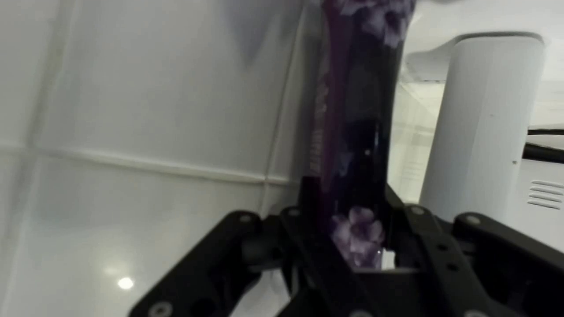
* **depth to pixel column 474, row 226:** 12 cm
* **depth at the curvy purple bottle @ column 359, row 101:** 14 cm
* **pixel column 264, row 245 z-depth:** 12 cm
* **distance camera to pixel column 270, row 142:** 19 cm
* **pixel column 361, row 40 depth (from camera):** 13 cm
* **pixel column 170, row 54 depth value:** 13 cm
